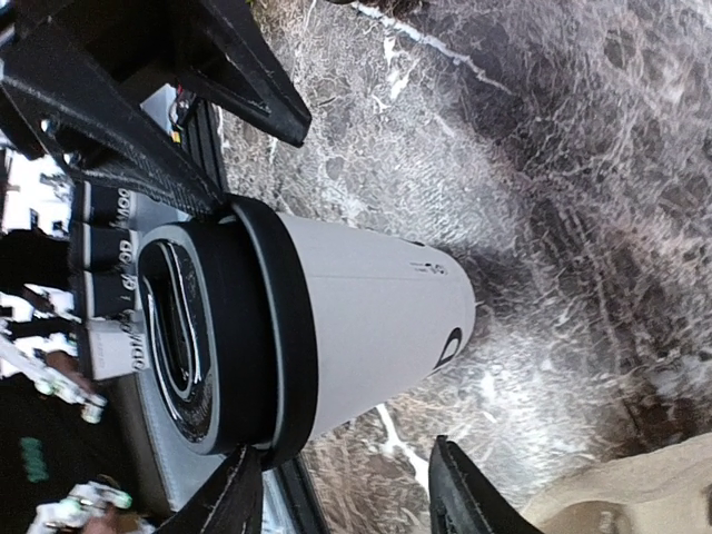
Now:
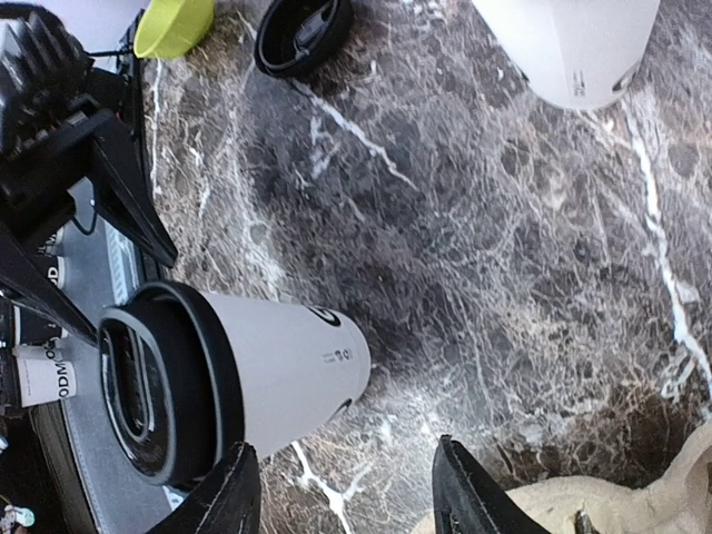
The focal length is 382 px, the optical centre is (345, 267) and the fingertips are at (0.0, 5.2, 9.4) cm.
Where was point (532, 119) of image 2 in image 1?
[631, 7]
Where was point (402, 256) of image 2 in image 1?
[502, 171]
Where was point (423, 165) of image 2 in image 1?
[516, 67]
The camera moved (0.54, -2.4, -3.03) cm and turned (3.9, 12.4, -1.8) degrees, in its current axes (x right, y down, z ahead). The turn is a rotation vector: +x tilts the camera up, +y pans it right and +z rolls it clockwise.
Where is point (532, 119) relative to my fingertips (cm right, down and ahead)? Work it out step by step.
In image 1: (631, 7)
Lens distortion: too large to triangulate
Depth: about 16.2 cm
Right of the camera: about 9.1 cm
Down from the camera: about -7.3 cm
From the fingertips = (right, down, depth) - fingertips = (9.1, -7.3, 16.2) - (0.0, 5.2, 9.4) = (9.1, -12.5, 6.8) cm
Between the fingers? no
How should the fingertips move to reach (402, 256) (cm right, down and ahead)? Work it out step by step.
In image 1: (502, 171)
Lens distortion: too large to triangulate
Depth: about 19.9 cm
Right of the camera = (x - centre x) * depth / focal length = (402 - 345) * 19.9 / 382 = 3.0 cm
Down from the camera = (y - centre y) * depth / focal length = (256 - 267) * 19.9 / 382 = -0.6 cm
From the fingertips = (right, down, depth) - fingertips = (3.0, -0.6, 19.9) - (0.0, 5.2, 9.4) = (3.0, -5.8, 10.5) cm
Between the fingers? no
